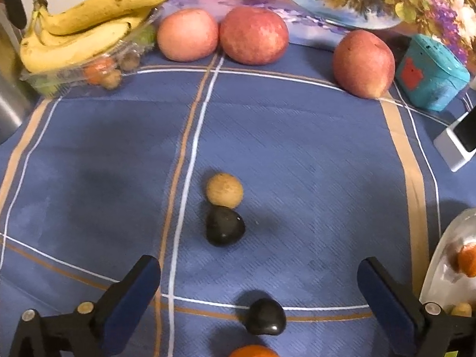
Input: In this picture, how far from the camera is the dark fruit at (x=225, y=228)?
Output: 15.1 cm
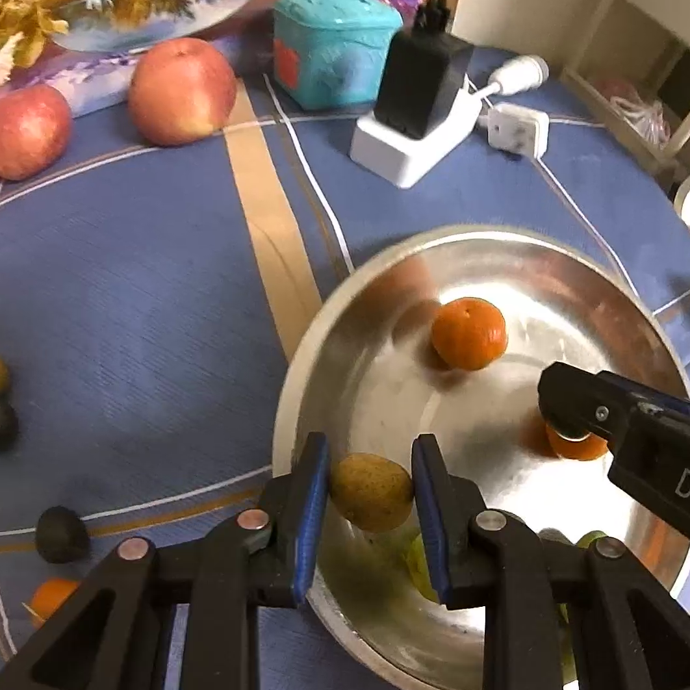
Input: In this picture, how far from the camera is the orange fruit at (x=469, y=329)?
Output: 17.3 cm
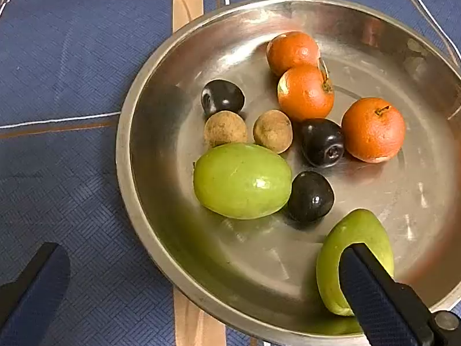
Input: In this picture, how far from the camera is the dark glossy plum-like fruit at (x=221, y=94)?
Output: 21.6 cm
